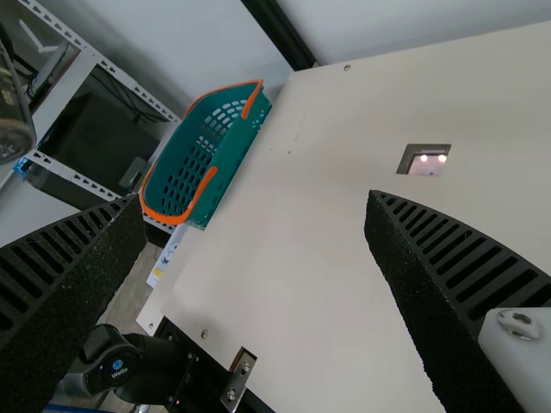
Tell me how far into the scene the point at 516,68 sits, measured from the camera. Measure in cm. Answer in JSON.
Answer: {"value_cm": 43.6}
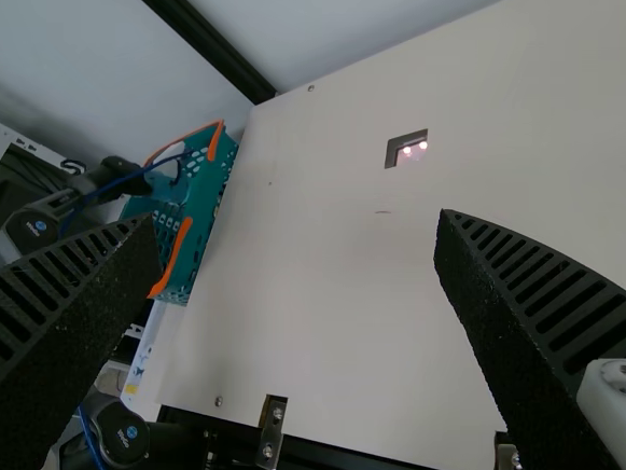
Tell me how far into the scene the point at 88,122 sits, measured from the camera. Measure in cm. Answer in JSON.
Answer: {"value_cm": 119.0}
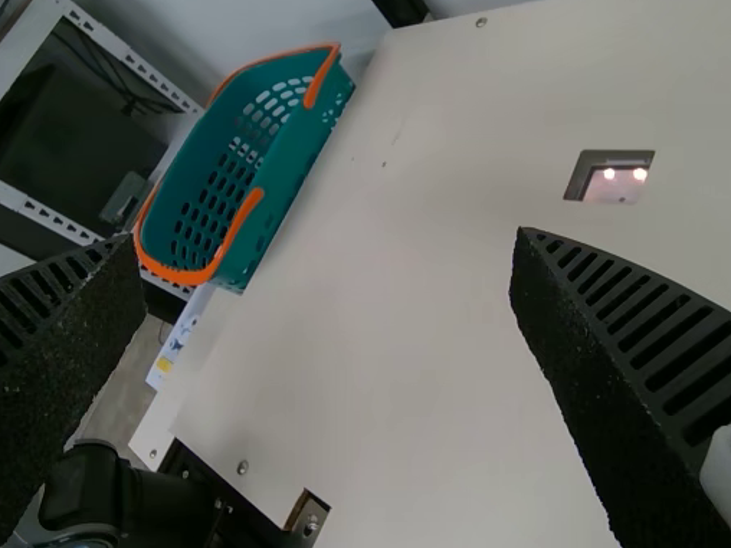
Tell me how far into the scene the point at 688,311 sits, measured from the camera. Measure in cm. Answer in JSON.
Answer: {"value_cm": 7.9}
